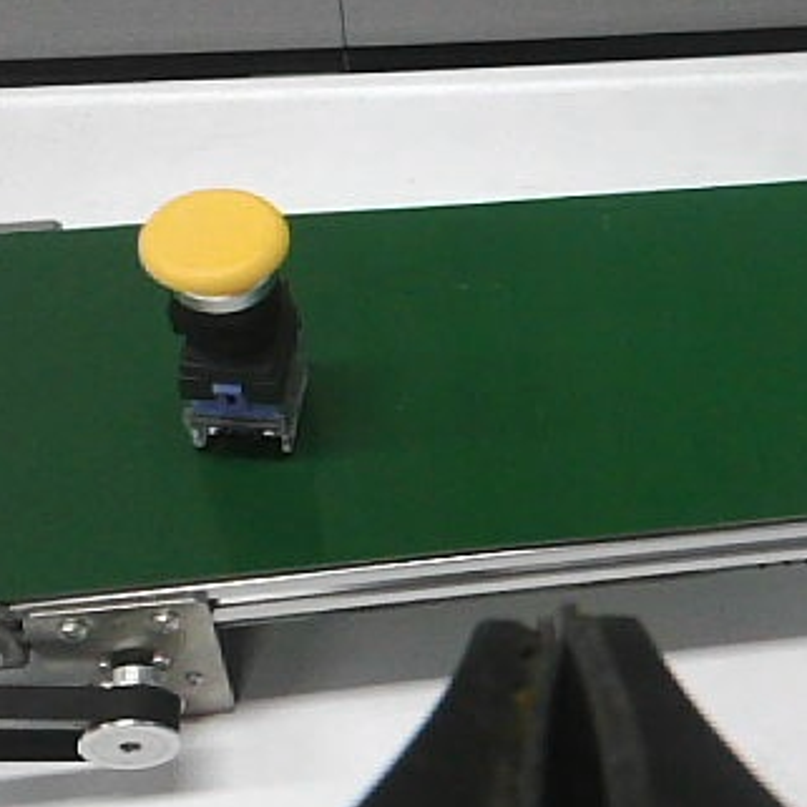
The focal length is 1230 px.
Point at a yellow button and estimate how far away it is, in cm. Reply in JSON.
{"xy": [217, 240], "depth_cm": 31.0}
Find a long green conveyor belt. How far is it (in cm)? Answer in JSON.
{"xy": [541, 373], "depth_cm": 39.4}
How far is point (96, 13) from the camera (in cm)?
56.6
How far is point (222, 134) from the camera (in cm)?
56.6
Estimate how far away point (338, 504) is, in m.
0.359
